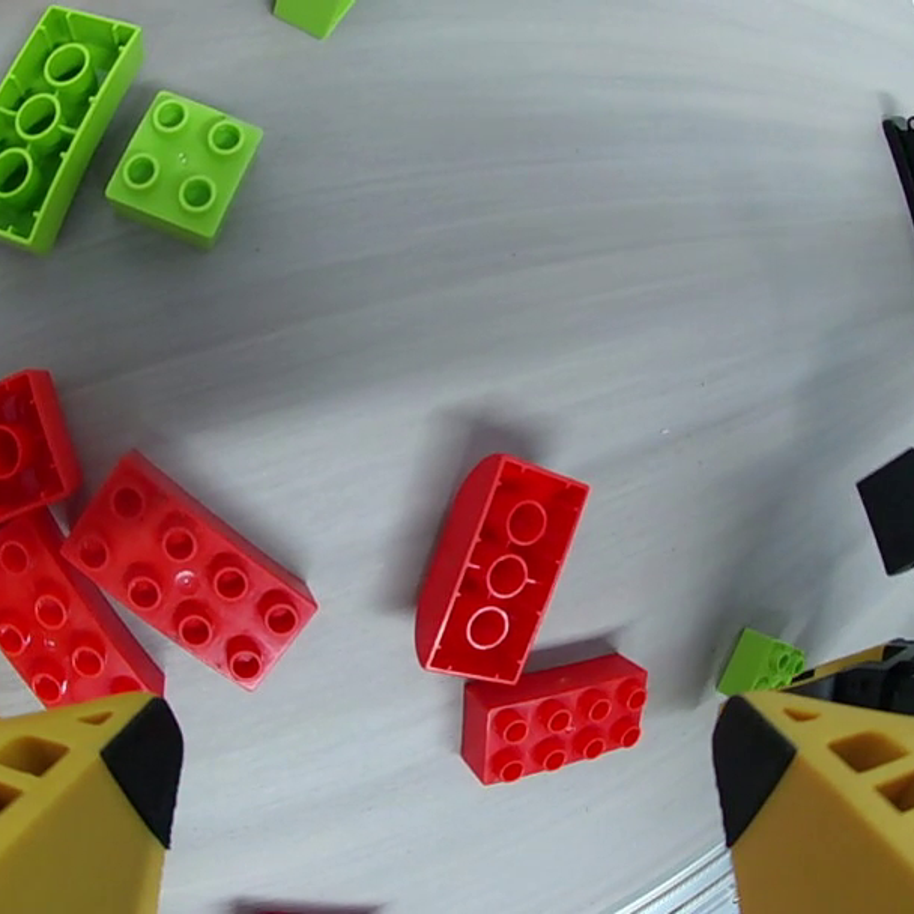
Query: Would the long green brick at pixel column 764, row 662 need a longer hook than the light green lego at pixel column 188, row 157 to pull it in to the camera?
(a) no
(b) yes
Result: b
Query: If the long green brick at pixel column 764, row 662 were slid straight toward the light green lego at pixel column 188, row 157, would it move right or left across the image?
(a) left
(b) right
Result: a
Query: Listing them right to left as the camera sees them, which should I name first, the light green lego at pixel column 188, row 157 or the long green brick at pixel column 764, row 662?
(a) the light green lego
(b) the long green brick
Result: b
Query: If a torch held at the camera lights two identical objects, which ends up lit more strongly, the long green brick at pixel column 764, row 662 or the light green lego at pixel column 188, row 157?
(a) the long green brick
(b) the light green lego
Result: b
